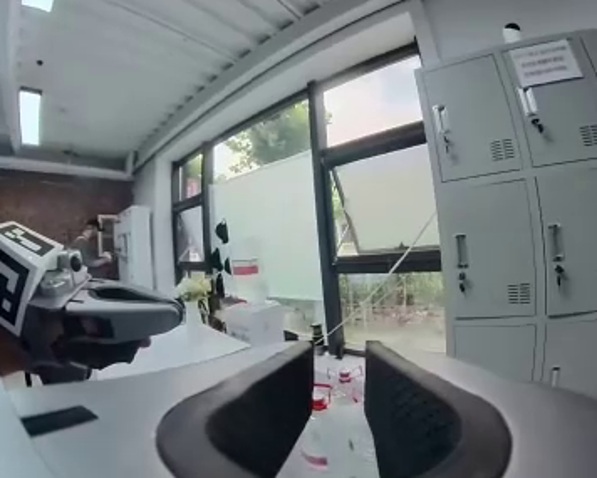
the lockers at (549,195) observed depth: 52cm
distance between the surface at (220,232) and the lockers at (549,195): 280cm
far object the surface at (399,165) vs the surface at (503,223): The surface at (399,165)
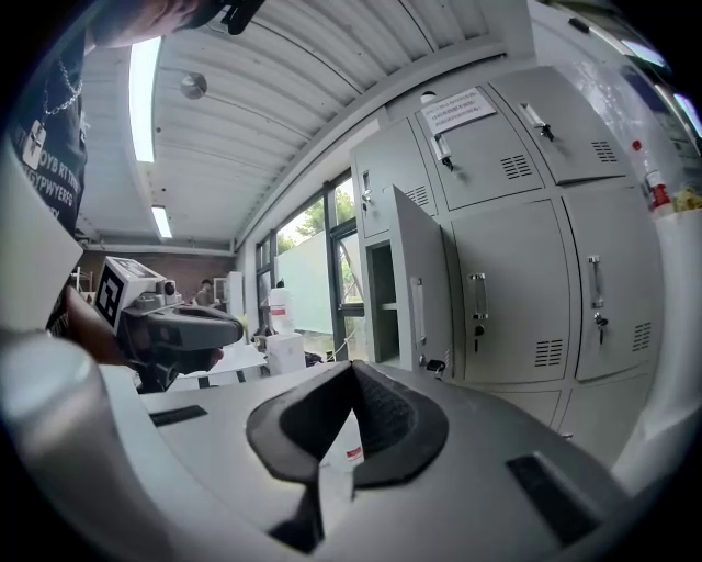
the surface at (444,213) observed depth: 40cm
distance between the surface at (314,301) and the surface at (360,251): 164cm
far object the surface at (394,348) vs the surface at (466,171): The surface at (394,348)
